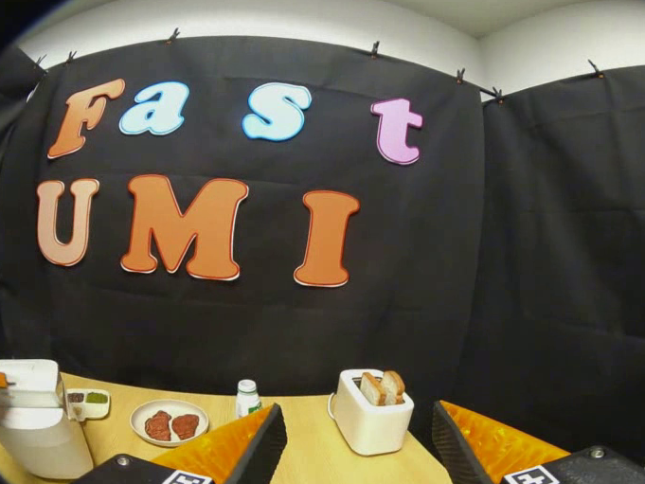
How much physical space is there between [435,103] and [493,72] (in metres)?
0.937

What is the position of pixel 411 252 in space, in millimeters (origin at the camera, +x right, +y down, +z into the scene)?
(285, 35, 946)

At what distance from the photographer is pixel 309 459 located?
18.62 inches

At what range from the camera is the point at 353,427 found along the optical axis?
0.506 metres

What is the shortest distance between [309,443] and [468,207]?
0.979 metres

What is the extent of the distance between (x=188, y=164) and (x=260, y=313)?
1.767 ft

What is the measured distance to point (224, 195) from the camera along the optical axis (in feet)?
2.689

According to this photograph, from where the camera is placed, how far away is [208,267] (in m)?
0.809

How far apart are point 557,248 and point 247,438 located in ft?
3.158

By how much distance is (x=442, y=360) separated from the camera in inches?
38.12

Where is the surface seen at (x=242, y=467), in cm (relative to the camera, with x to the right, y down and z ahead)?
(-3.3, 9.1, 7.9)

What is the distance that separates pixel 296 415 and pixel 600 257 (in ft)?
3.209

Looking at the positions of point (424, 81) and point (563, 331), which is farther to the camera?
point (424, 81)

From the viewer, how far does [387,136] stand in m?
0.935

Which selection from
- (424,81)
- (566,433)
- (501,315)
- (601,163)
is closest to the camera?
(566,433)

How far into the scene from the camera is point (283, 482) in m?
0.390

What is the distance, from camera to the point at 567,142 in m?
0.716

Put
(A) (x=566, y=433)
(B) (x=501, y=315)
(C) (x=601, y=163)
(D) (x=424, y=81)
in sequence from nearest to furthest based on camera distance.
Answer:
(A) (x=566, y=433) → (C) (x=601, y=163) → (B) (x=501, y=315) → (D) (x=424, y=81)

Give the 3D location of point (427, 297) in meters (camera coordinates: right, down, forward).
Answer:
(0.350, 0.209, 0.956)

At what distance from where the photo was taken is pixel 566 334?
611 mm

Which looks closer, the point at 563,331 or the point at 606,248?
the point at 606,248

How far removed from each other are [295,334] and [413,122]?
2.922 feet
